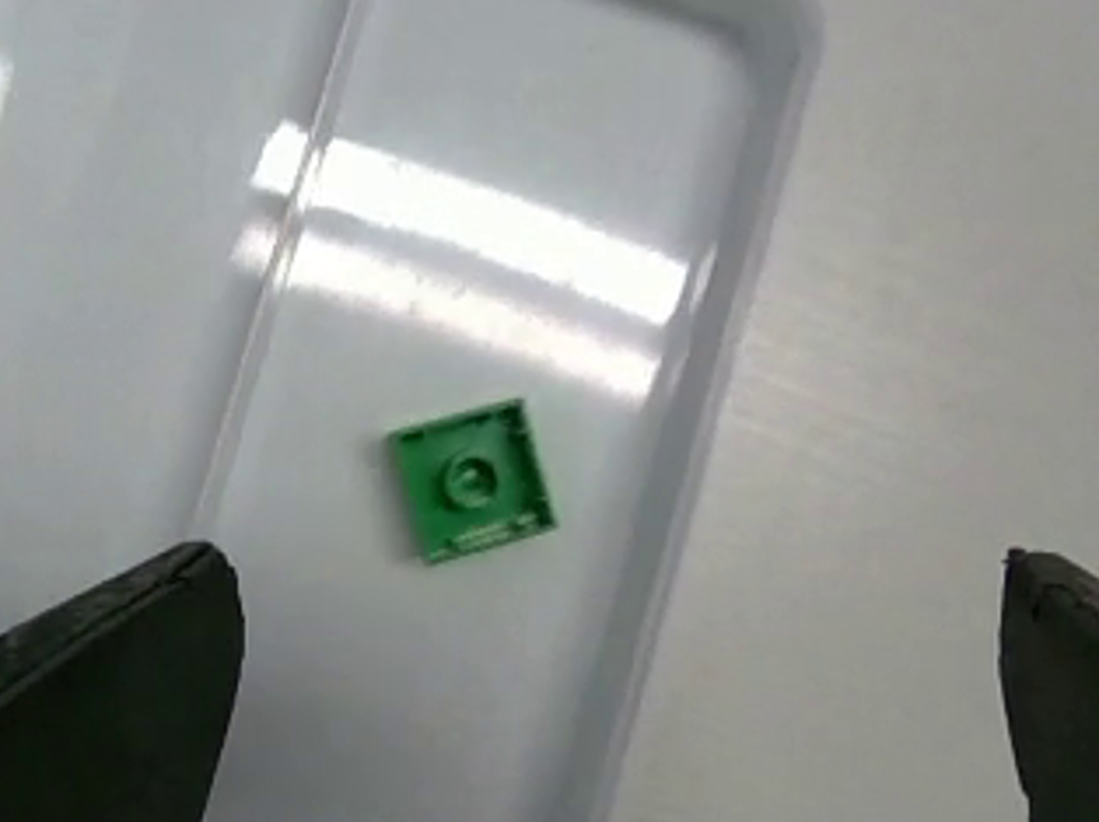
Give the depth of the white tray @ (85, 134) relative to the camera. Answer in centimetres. 32 centimetres
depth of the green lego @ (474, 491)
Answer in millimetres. 327 millimetres
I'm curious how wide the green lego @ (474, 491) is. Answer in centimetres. 3 centimetres
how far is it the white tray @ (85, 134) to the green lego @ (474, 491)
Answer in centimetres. 12 centimetres
